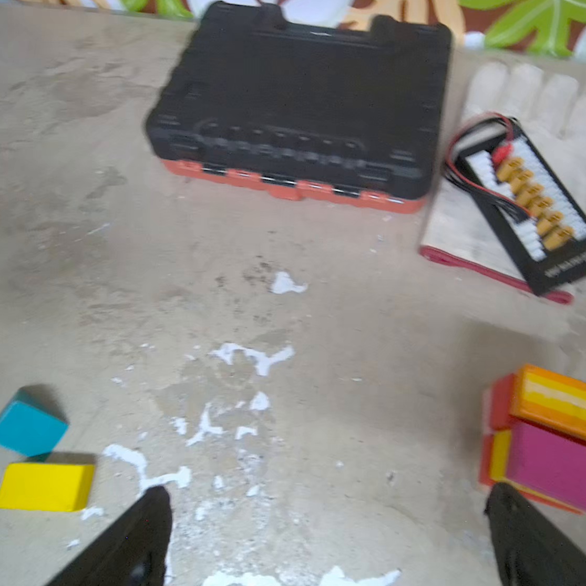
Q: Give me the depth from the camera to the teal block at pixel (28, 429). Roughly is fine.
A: 26 centimeters
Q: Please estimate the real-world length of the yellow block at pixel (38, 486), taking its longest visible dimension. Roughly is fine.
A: 6 centimeters
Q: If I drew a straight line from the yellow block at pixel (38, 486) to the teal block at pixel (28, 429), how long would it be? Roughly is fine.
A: 4 centimeters
